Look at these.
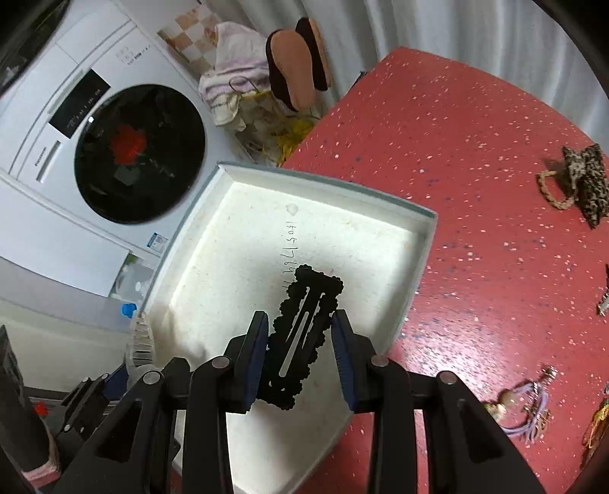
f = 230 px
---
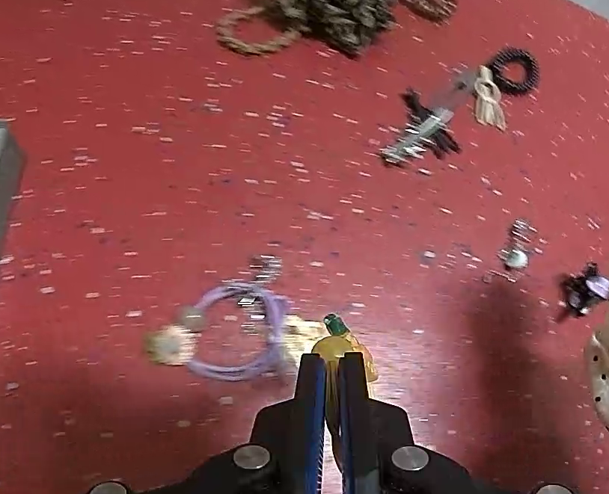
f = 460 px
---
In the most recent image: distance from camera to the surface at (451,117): 295 millimeters
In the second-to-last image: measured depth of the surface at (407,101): 212 millimeters
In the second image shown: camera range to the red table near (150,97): 274 millimeters
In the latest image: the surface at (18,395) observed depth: 194 millimeters
